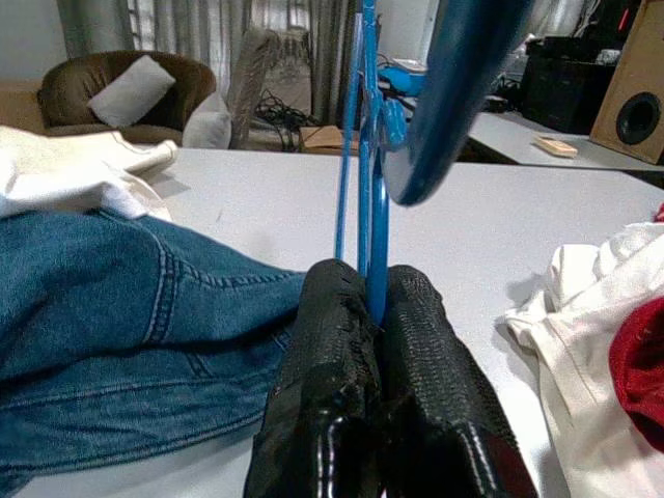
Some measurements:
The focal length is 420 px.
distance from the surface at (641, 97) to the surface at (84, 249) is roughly 1.129 meters
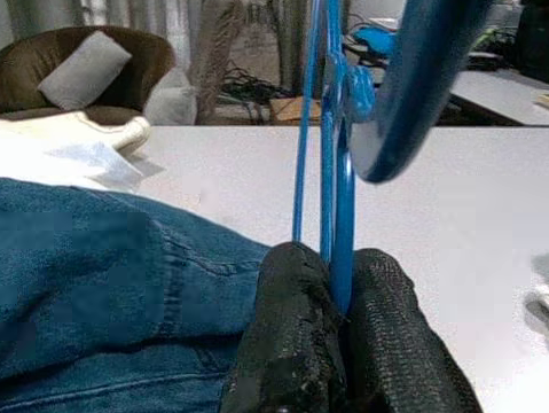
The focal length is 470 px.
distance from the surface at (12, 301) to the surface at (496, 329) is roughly 0.263 meters
